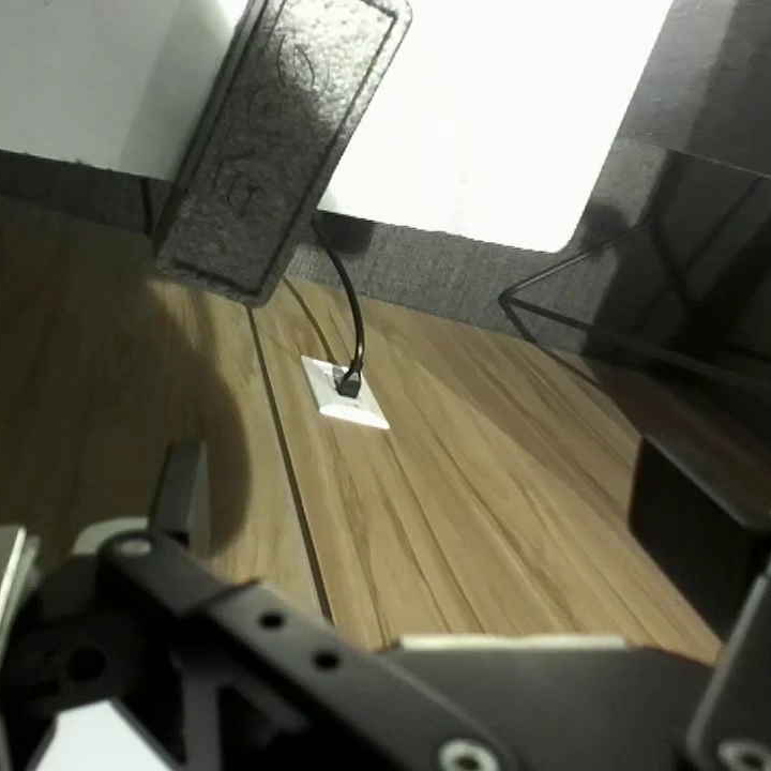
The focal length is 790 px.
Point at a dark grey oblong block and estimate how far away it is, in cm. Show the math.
Pixel: (314, 46)
Edge pixels: (210, 98), (336, 162)
Size in the image = √((336 - 210)² + (162 - 98)²) = 141 px
Physical size ≈ 5.4 cm
Distance from the camera = focal length · physical size / size in the image = 790 · 5.4 / 141 = 30.3 cm
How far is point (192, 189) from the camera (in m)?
0.31
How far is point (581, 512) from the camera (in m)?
0.82
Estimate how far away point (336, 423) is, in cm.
82.7
